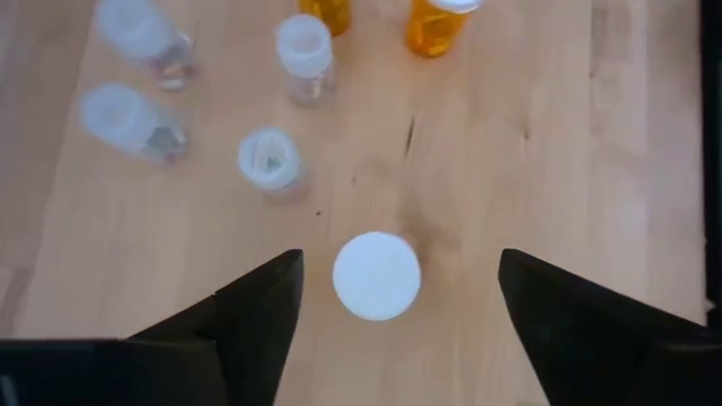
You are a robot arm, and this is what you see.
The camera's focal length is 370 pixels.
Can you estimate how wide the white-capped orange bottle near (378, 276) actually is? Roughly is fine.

5 cm

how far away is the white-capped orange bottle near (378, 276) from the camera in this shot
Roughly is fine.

19 cm

